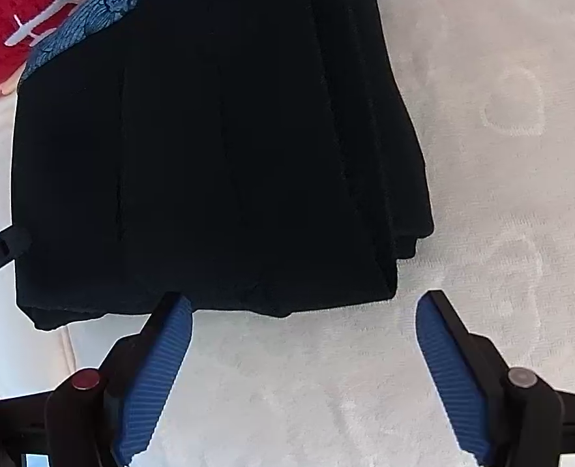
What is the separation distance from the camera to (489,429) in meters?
0.066

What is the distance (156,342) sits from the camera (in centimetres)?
9.6

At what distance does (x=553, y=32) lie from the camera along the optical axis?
133 mm

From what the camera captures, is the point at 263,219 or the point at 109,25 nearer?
the point at 263,219

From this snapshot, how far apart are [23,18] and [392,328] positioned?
14.97 inches

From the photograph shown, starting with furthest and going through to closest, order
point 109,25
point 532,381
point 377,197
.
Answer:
point 109,25 → point 377,197 → point 532,381

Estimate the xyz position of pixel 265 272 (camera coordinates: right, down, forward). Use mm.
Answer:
(-8, 14, 143)

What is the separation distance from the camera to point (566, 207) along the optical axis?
13.6 centimetres

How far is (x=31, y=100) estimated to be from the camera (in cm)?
22.7

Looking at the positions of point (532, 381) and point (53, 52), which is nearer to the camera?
point (532, 381)

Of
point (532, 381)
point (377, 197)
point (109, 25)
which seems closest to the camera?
point (532, 381)

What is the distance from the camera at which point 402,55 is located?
0.557 ft

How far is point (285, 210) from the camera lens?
137 mm

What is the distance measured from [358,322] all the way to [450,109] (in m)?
0.106

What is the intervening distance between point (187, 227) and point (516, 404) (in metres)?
0.131

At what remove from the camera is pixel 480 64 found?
152 millimetres

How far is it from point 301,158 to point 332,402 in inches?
5.09

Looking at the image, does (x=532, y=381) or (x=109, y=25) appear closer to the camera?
(x=532, y=381)

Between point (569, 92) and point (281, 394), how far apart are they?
205 mm

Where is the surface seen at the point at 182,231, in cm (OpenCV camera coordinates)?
(-4.3, 0.0, 16.1)

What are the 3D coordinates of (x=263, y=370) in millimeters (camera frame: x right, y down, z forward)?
(-14, 76, 214)

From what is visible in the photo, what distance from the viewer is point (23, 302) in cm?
24.0

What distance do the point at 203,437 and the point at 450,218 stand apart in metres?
0.208
